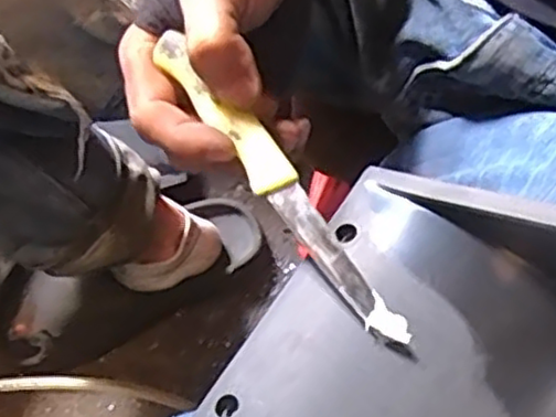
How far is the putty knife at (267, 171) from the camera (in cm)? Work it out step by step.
Edges: (164, 33), (406, 351)
True size across the line of sight ≈ 15.7 cm
Size in pixels = sqrt((406 - 164)^2 + (351 - 33)^2) = 400 px
Focal length ≈ 750 px
Depth = focal length * true size / size in pixels = 750 * 15.7 / 400 = 29.4 cm
